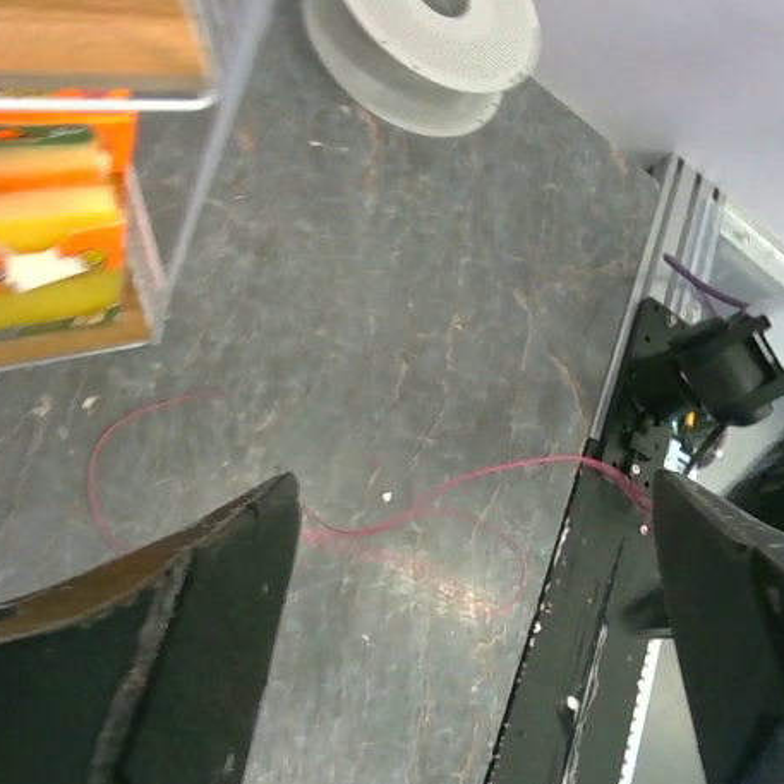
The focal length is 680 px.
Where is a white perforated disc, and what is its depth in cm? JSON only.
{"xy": [386, 88], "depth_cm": 57.7}
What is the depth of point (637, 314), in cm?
67.4
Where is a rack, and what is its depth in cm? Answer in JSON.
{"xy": [187, 90], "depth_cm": 23.0}
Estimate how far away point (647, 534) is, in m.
0.61
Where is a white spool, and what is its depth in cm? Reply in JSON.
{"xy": [428, 55], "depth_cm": 53.6}
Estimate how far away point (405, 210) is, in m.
0.57
